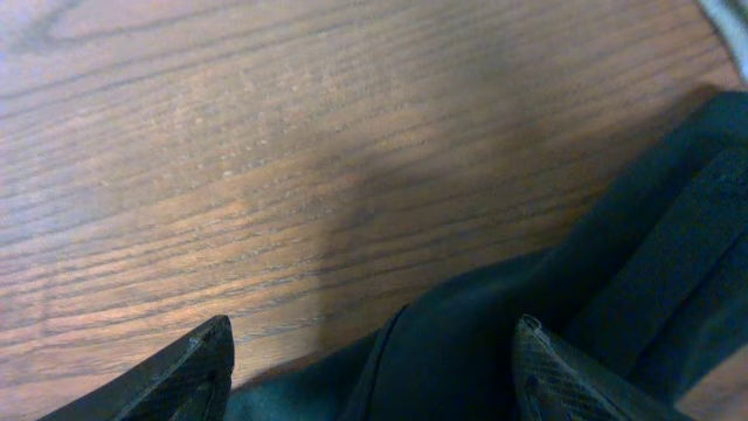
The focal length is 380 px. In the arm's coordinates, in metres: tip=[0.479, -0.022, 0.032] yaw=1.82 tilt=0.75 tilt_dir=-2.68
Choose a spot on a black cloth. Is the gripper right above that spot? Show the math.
Black cloth: at (637, 290)
Spot straight below the gripper: (388, 343)
Gap right in the image ≈ 0.077 m
Gap up in the image ≈ 0.016 m
Image right, in the arm's axes = (cos(yaw), sin(yaw)) = (cos(1.82), sin(1.82)) = (-0.247, 0.969)
Image up, in the arm's axes = (-sin(yaw), cos(yaw)) = (-0.969, -0.247)
Move = gap right × image right + gap up × image up = 0.077 × (-0.247, 0.969) + 0.016 × (-0.969, -0.247) = (-0.035, 0.071) m
New position = tip + move = (0.479, -0.022) + (-0.035, 0.071) = (0.444, 0.049) m
Distance to move = √((-0.035)² + 0.071²) = 0.079 m
Lined up (within 0.02 m)? 0.079 ≥ 0.02, so no
